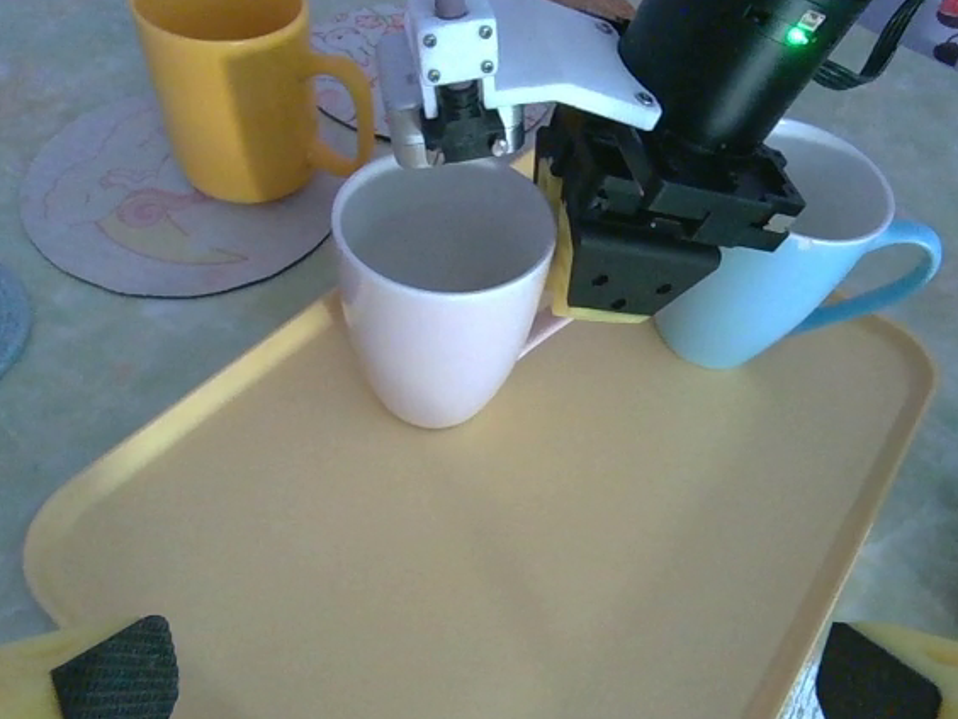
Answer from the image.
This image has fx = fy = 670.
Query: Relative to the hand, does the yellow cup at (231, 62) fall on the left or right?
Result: Left.
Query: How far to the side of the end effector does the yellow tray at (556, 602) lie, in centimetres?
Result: Right by 2.5 centimetres.
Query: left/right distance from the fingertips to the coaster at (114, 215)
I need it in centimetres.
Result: Left by 21.1 centimetres.
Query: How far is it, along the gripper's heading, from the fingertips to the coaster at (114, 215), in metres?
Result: About 0.294 metres.
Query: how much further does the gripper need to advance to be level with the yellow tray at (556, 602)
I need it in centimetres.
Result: About 13.1 centimetres.
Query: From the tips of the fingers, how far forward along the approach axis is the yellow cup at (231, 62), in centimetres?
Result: About 26.7 centimetres.
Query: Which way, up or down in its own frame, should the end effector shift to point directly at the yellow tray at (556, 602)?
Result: Down.
